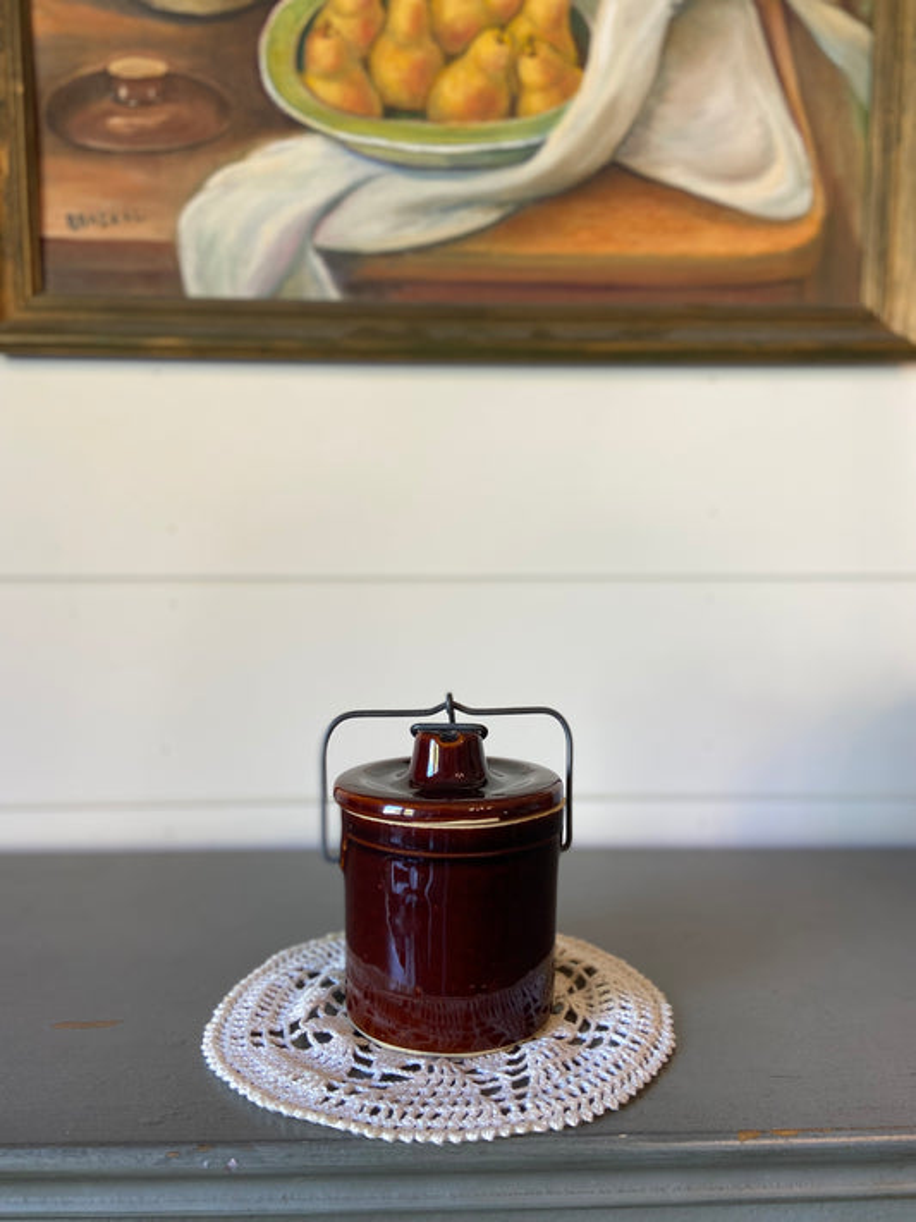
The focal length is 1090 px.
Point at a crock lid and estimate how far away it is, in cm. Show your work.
Pixel: (449, 781)
Edge pixels: (337, 781), (562, 784)
Span in the image = √((562 - 337)² + (784 - 781)²) = 225 px
Physical span ≈ 9.9 cm
Depth = focal length · physical span / span in the image = 1090 · 9.9 / 225 = 48.0 cm
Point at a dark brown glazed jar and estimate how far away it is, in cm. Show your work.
Pixel: (451, 892)
Edge pixels: (447, 1050), (461, 707)
Span in the image = √((461 - 447)² + (1050 - 707)²) = 343 px
Physical span ≈ 14.7 cm
Depth = focal length · physical span / span in the image = 1090 · 14.7 / 343 = 46.7 cm
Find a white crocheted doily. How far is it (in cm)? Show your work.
Pixel: (437, 1092)
Edge pixels: (203, 1050), (667, 1054)
Span in the image = √((667 - 203)² + (1054 - 1050)²) = 464 px
Physical span ≈ 19.8 cm
Depth = focal length · physical span / span in the image = 1090 · 19.8 / 464 = 46.5 cm
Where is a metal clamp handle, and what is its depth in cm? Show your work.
Pixel: (451, 714)
Edge pixels: (322, 758), (571, 743)
Span in the image = √((571 - 322)² + (758 - 743)²) = 249 px
Physical span ≈ 11.4 cm
Depth = focal length · physical span / span in the image = 1090 · 11.4 / 249 = 49.9 cm
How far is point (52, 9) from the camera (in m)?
0.704
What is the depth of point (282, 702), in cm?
75.6
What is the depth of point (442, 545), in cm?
75.4
